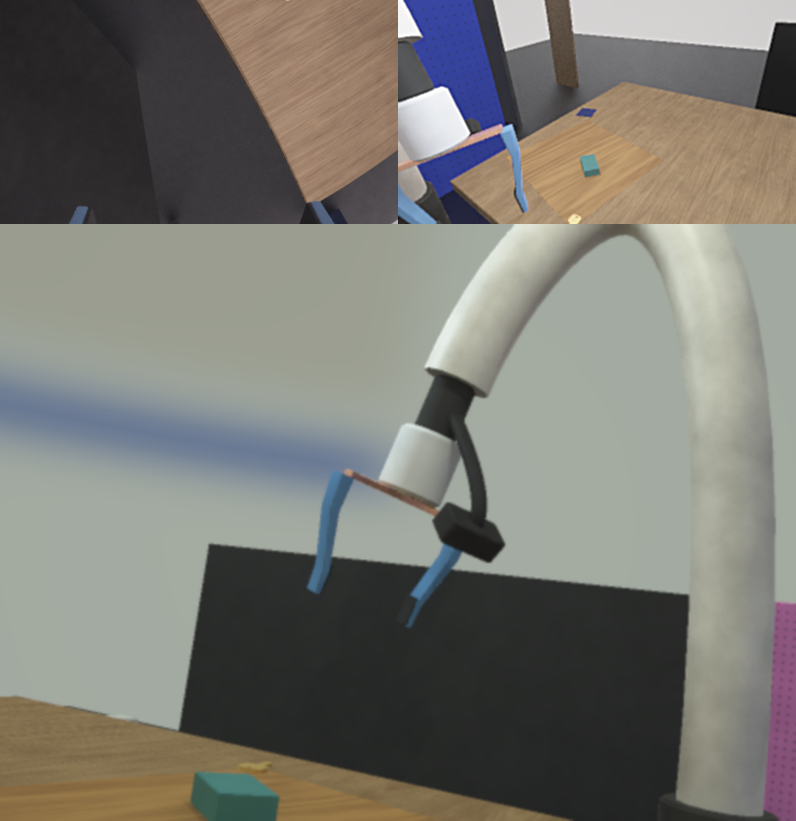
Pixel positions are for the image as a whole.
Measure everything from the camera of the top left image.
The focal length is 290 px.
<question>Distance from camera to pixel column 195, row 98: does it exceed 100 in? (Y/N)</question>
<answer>N</answer>
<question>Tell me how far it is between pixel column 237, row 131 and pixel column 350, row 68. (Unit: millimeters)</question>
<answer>1166 mm</answer>
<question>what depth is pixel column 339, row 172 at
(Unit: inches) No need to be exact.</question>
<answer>16 in</answer>
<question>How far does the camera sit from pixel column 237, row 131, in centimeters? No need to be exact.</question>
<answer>143 cm</answer>
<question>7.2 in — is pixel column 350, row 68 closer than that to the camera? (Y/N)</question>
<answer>N</answer>
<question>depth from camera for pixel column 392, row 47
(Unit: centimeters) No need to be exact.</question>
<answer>27 cm</answer>
